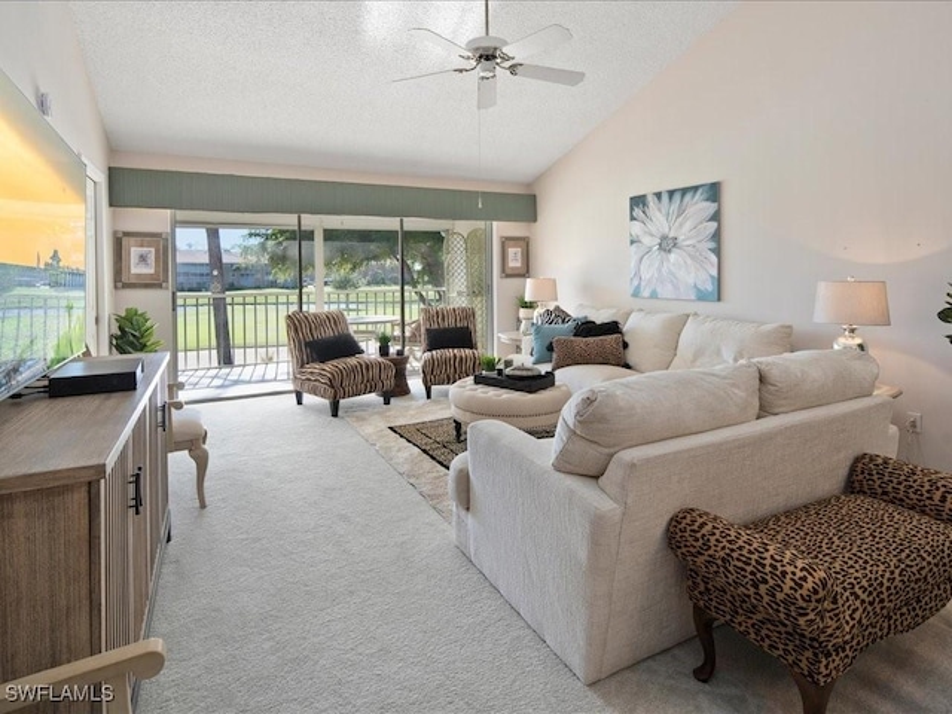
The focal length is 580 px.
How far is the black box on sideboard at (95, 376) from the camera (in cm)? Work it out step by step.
Edge pixels: (47, 380), (143, 371)
Real size ≈ 30.7 cm
Apparent size = √((143 − 47)² + (380 − 371)²) = 96 px
Distance from the camera = focal length × real size ÷ apparent size = 580 × 30.7 ÷ 96 = 185.5 cm
